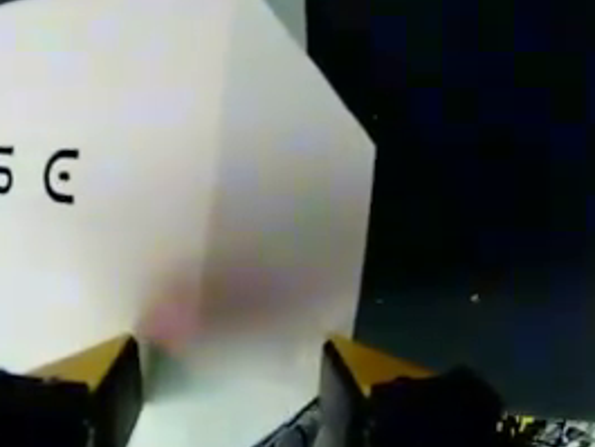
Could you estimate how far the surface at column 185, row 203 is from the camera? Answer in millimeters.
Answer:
roughly 104 mm
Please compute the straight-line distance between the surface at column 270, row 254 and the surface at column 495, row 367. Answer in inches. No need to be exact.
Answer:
roughly 5 in
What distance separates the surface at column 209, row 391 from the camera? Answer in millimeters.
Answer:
roughly 110 mm
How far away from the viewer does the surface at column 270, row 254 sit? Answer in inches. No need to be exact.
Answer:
roughly 4 in
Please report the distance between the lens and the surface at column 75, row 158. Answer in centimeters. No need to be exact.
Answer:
roughly 11 cm
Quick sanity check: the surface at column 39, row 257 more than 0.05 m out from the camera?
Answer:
yep
